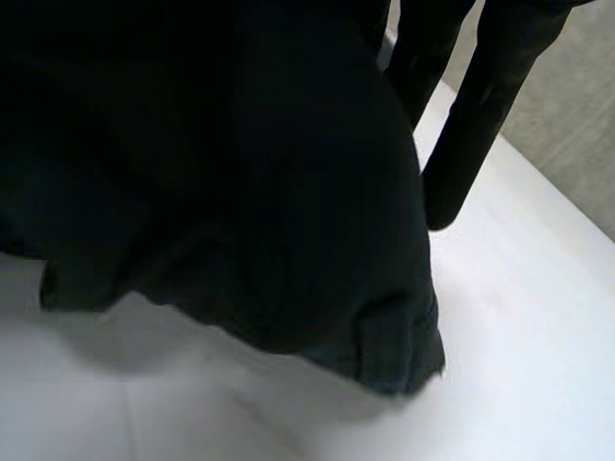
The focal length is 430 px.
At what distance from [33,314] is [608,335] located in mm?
320

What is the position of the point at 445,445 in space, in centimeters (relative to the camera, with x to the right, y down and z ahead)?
(4.6, 7.1, 14.4)

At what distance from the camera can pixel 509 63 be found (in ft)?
0.362

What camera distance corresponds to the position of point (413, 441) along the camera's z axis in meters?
0.139

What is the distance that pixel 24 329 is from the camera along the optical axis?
4.07 inches

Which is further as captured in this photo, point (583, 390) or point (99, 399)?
point (583, 390)

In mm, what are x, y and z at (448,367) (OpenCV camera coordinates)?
(56, 55, 174)

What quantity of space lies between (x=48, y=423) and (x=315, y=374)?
2.93 inches

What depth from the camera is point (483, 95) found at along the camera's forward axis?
0.118 meters

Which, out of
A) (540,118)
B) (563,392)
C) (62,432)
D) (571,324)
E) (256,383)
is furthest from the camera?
(540,118)

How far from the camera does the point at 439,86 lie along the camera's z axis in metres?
0.626

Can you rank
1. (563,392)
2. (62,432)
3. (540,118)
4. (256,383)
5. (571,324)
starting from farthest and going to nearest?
(540,118) → (571,324) → (563,392) → (256,383) → (62,432)

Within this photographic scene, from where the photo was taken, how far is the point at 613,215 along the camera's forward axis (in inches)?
19.45

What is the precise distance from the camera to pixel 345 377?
143 millimetres

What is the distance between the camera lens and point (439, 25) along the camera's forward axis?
0.117 meters

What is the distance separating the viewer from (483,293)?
0.232m

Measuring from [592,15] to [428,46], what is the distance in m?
0.547

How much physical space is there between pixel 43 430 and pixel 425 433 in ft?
0.367

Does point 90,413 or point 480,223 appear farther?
point 480,223

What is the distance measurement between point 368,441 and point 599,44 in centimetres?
58.2

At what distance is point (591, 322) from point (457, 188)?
218mm

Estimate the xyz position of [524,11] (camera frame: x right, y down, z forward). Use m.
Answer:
(0.050, -0.051, 0.098)

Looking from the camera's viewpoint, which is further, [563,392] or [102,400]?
[563,392]
